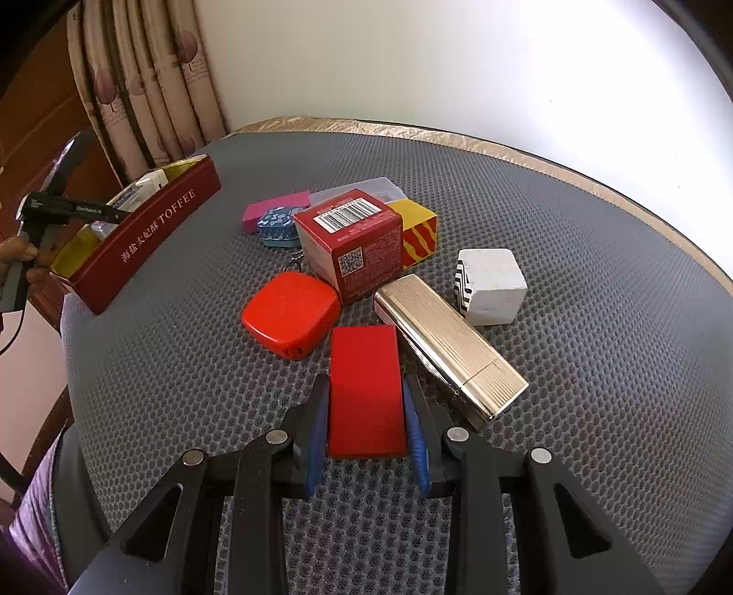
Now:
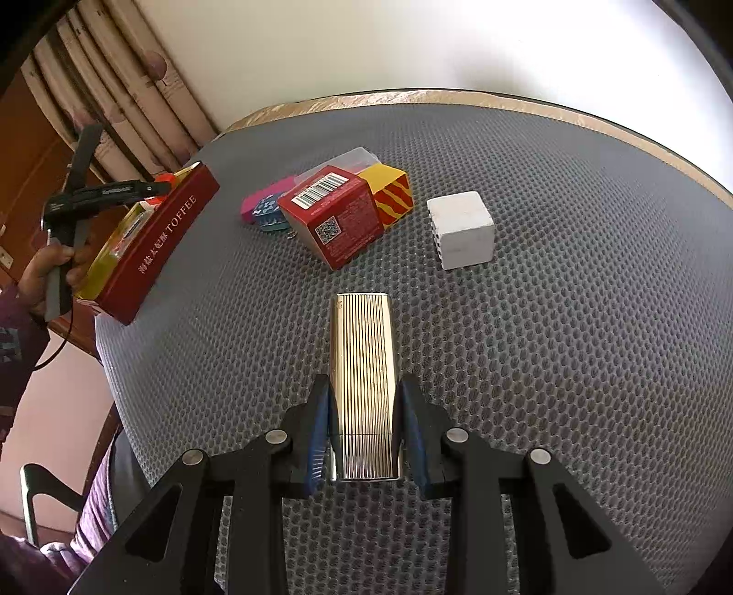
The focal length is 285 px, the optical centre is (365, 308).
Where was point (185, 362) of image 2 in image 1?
[155, 374]
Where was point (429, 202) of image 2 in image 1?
[461, 252]
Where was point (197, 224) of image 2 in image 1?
[191, 221]
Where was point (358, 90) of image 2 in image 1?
[379, 119]
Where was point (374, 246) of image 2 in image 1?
[390, 286]
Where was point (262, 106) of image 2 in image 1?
[278, 114]
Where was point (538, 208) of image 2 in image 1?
[556, 274]
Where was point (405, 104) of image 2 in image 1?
[428, 143]
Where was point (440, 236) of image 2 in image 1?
[473, 292]
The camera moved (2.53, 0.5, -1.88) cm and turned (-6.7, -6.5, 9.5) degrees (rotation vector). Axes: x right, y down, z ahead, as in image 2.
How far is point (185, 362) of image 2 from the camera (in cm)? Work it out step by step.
Match in image 1: (155, 374)
Lens distortion: too large to triangulate
Estimated depth ≈ 19.1 cm
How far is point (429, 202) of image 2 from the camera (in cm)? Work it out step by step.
Match in image 1: (461, 252)
Lens distortion: too large to triangulate
Estimated depth ≈ 15.6 cm
